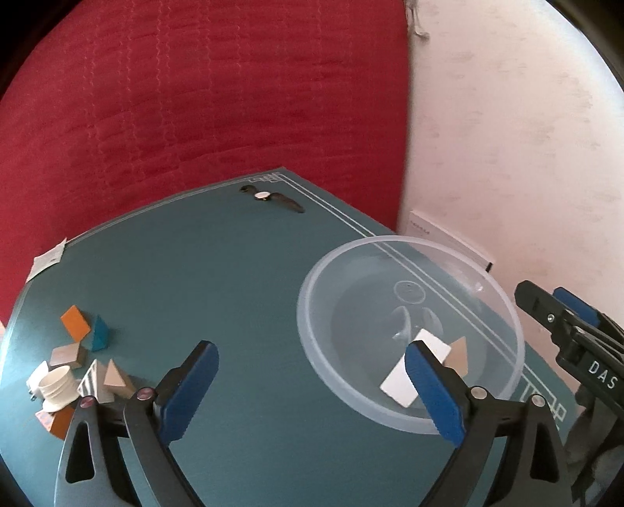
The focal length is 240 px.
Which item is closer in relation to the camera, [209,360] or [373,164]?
[209,360]

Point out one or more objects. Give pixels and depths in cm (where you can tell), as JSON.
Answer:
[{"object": "teal mat", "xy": [218, 280], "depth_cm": 27.2}, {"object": "wristwatch", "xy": [269, 196], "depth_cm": 44.1}, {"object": "red fabric backdrop", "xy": [195, 97], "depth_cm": 40.1}, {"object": "white ribbed cap", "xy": [58, 386]}, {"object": "tan triangle", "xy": [460, 353], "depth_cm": 17.3}, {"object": "white slab", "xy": [405, 384]}]

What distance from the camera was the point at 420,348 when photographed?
3.79 inches

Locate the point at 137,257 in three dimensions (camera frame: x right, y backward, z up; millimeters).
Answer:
(-281, -310, 25)

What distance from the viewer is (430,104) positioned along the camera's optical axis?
2.030 ft

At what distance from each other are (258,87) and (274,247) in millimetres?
457

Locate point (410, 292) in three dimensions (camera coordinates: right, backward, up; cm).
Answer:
(11.0, -25.5, -2.1)

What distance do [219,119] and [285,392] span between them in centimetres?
59.0

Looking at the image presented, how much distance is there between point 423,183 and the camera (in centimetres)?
81.2

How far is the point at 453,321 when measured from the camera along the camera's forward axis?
22.4cm

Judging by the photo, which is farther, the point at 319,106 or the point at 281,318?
the point at 319,106

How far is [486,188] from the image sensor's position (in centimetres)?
57.6

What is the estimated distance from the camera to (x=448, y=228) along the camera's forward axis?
0.78m

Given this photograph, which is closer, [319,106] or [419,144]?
[319,106]

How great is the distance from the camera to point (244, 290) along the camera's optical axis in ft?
0.85

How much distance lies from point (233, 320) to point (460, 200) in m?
0.80

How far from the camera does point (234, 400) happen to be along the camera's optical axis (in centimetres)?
16.5

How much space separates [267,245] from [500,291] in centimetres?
30.5
